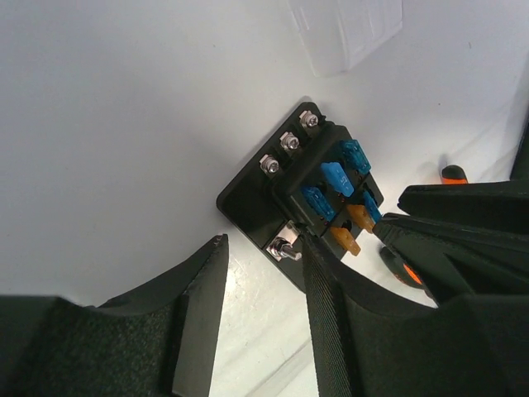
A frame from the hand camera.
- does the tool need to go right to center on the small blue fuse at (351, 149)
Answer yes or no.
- Yes
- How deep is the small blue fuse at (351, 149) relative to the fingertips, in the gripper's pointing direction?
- 1.3 in
